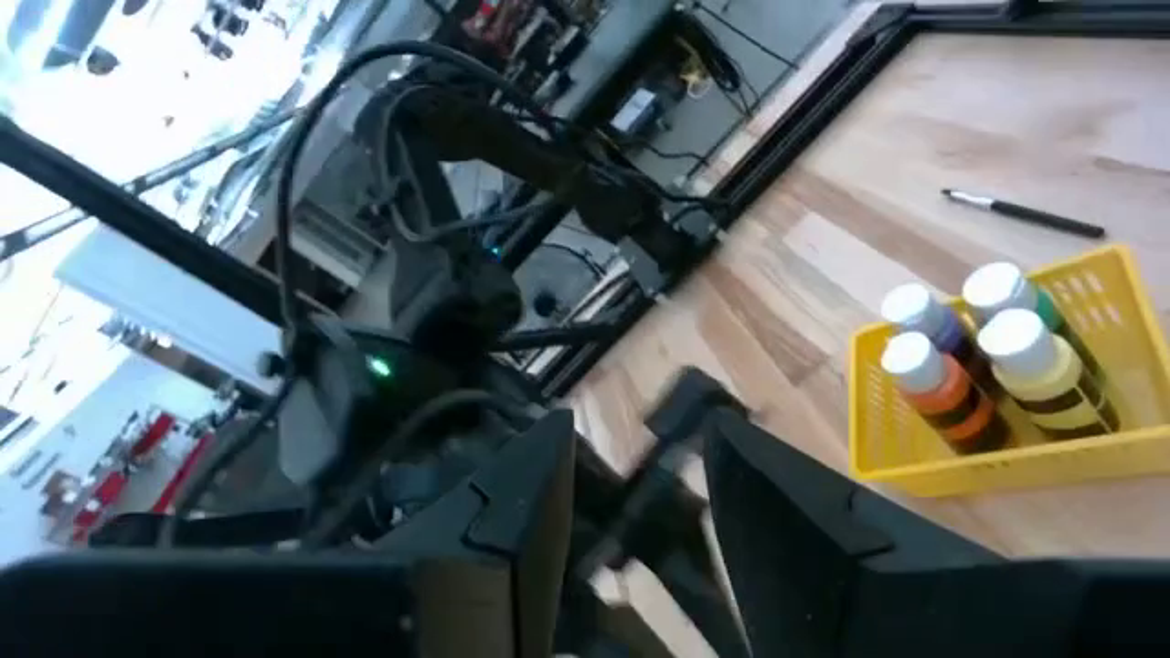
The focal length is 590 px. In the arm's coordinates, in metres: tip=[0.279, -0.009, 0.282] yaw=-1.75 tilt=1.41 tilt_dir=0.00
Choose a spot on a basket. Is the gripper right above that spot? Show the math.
Basket: at (944, 477)
Where the gripper would land: below the picture
Error right in the picture: about 0.000 m
Error up in the picture: about 0.144 m
Picture right, in the arm's axes = (cos(yaw), sin(yaw)) = (cos(-1.75), sin(-1.75)) = (-0.178, -0.984)
Picture up, in the arm's axes = (-sin(yaw), cos(yaw)) = (0.984, -0.178)
Move = error right * picture right + error up * picture up = 0.000 * (-0.178, -0.984) + 0.144 * (0.984, -0.178) = (0.142, -0.026) m
New position = tip + move = (0.279, -0.009) + (0.142, -0.026) = (0.421, -0.035) m
Length of the move = sqrt(0.142^2 + (-0.026)^2) = 0.144 m
Lined up (within 0.02 m)? 0.144 >= 0.02, so no
